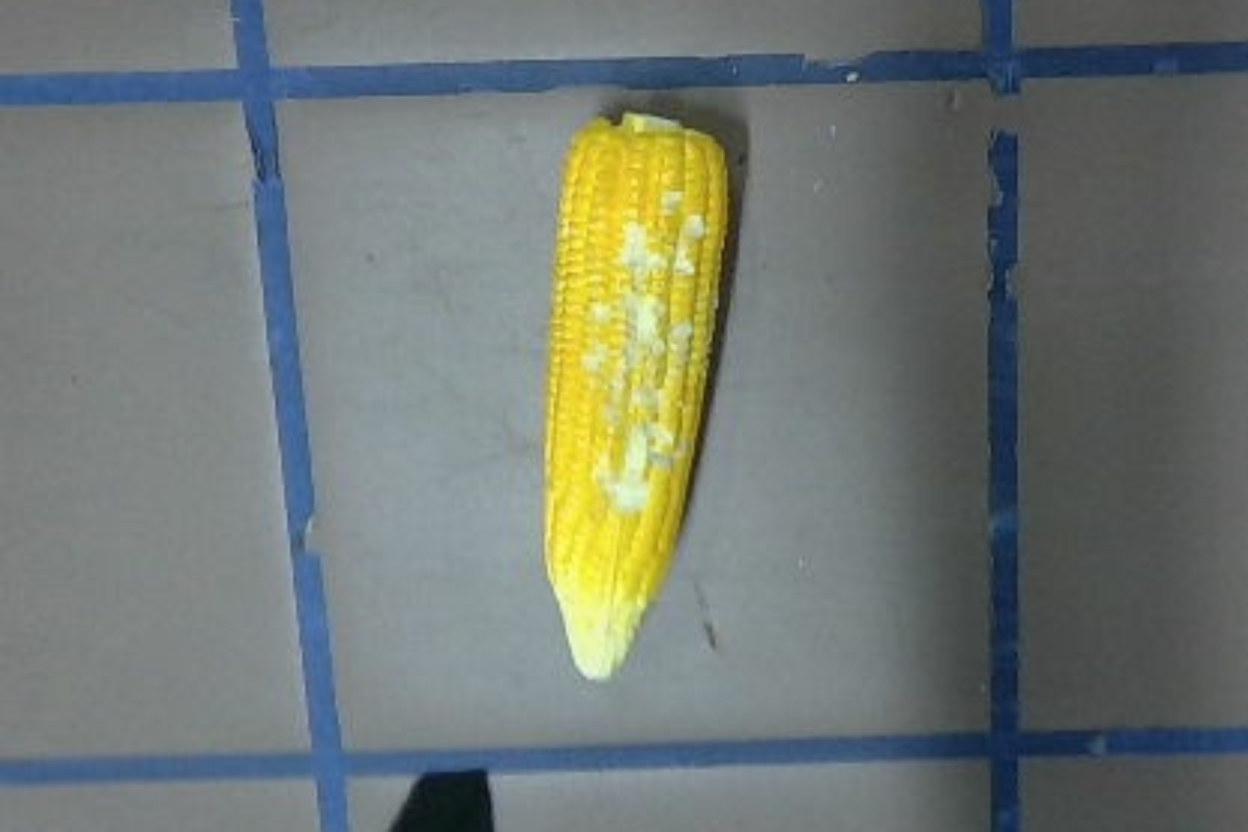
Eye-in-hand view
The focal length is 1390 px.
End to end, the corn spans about 18.3cm.
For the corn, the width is 4.7cm.
